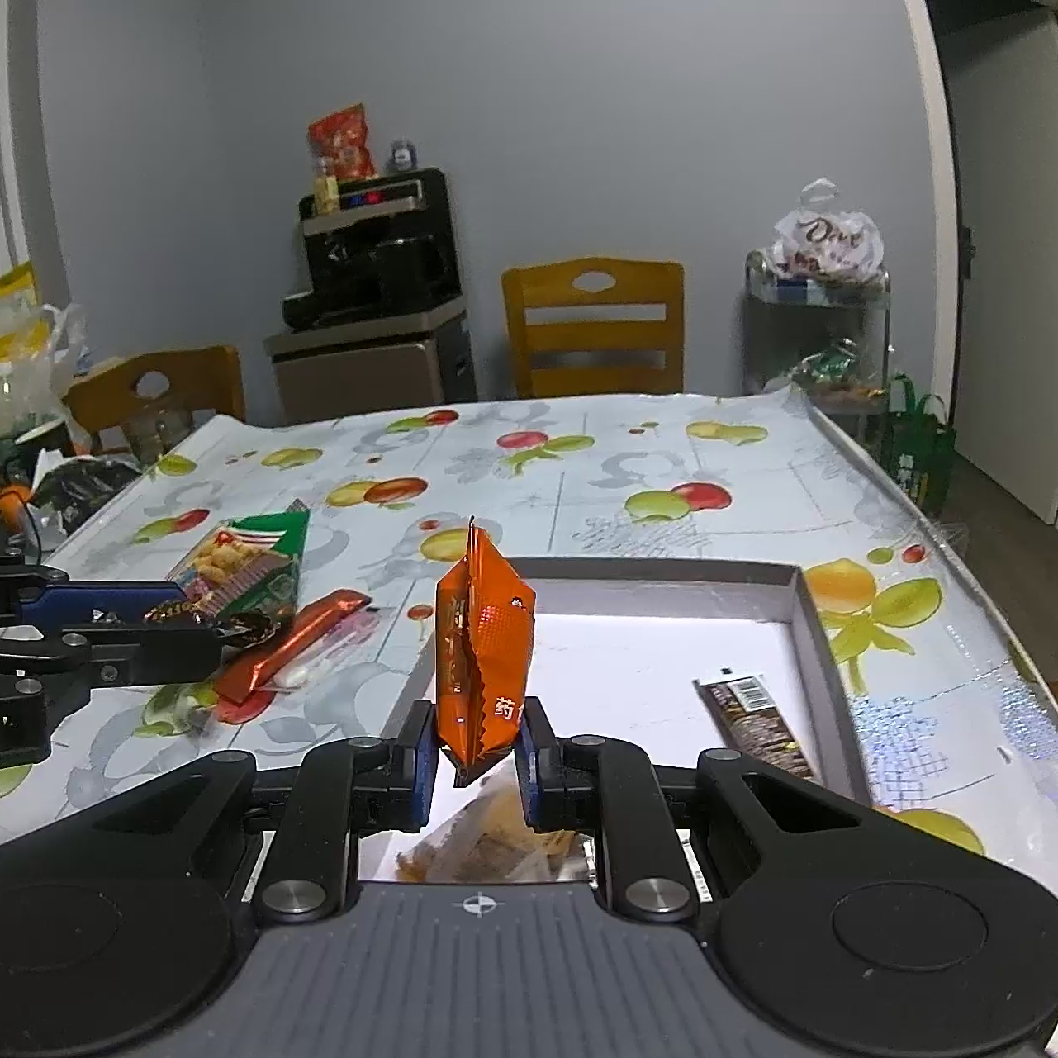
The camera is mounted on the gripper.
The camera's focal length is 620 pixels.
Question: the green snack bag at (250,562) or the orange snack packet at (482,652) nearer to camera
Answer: orange snack packet

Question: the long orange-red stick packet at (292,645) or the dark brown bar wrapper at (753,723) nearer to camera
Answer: dark brown bar wrapper

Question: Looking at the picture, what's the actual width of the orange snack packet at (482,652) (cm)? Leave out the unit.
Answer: 1.9

